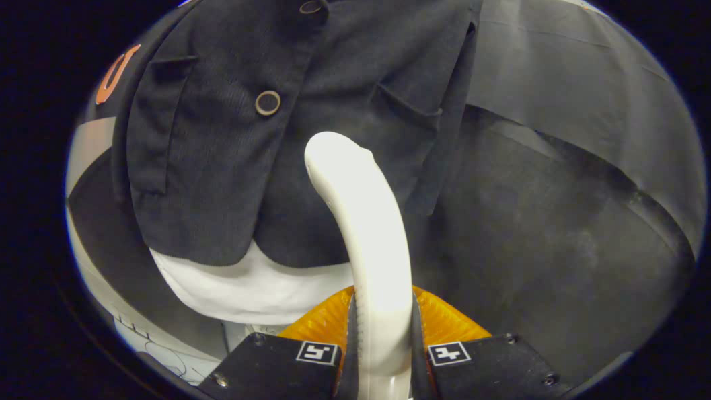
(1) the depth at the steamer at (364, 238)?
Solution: Approx. 0.114 m.
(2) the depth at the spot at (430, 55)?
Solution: Approx. 0.154 m.
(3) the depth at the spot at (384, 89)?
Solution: Approx. 0.159 m.
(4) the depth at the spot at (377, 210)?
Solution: Approx. 0.118 m.
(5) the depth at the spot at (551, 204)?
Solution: Approx. 0.274 m.
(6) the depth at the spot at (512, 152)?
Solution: Approx. 0.339 m.
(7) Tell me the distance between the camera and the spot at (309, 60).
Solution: Approx. 0.124 m.
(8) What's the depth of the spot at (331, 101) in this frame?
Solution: Approx. 0.150 m.
